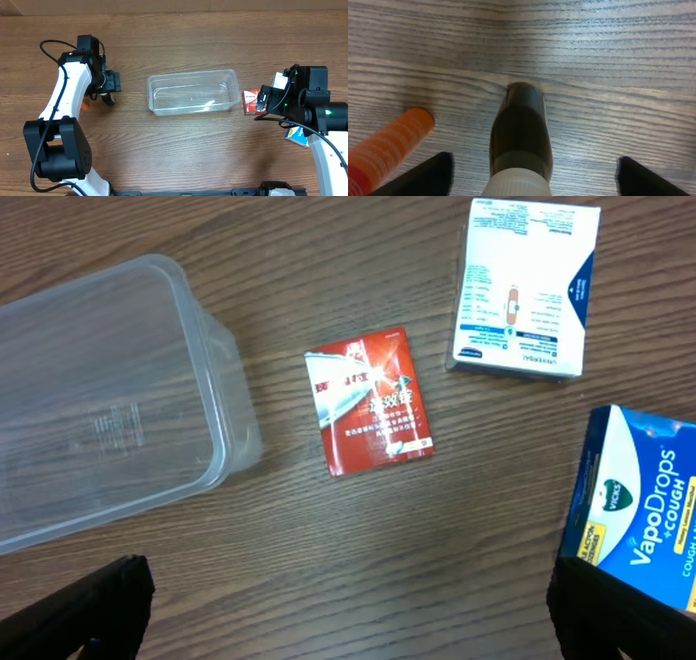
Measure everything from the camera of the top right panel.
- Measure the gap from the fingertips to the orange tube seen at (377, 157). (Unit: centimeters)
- 9.6 centimeters
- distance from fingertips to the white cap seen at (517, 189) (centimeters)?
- 2.4 centimeters
